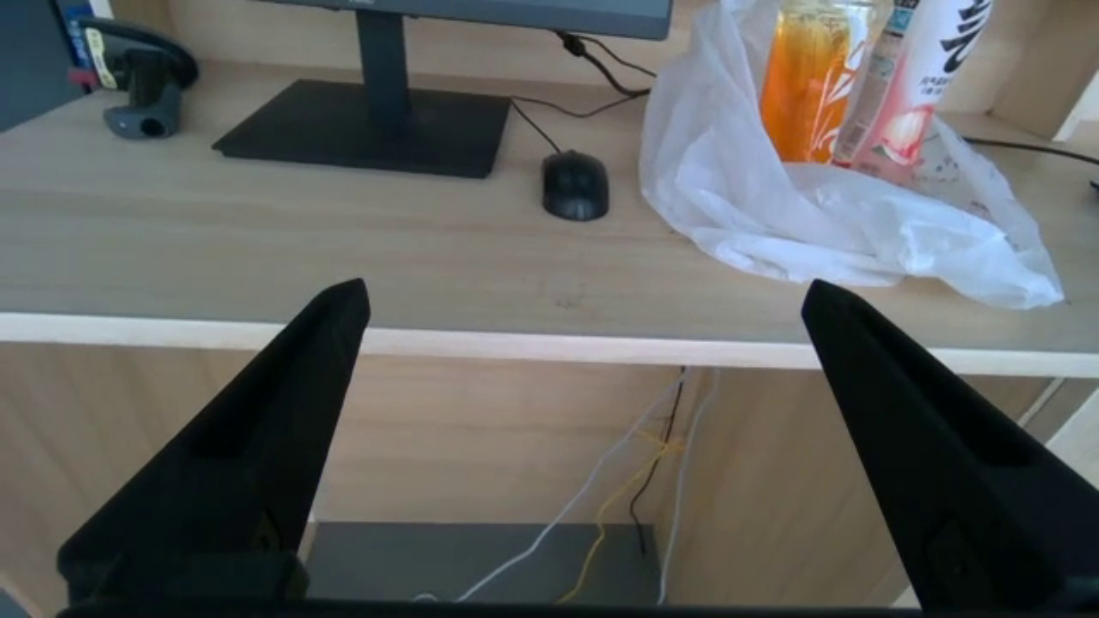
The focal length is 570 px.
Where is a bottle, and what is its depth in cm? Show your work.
Location: (821, 31)
Edge pixels: (769, 67), (854, 86)
Span in pixels = sqrt((854 - 769)^2 + (86 - 67)^2) = 87 px
True span: about 5.9 cm
Distance from the camera = focal length * true span / span in pixels = 570 * 5.9 / 87 = 38.7 cm
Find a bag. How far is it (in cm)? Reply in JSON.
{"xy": [799, 222], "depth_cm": 35.9}
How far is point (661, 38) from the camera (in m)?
0.45
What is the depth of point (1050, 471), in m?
0.08
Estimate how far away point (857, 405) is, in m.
0.11
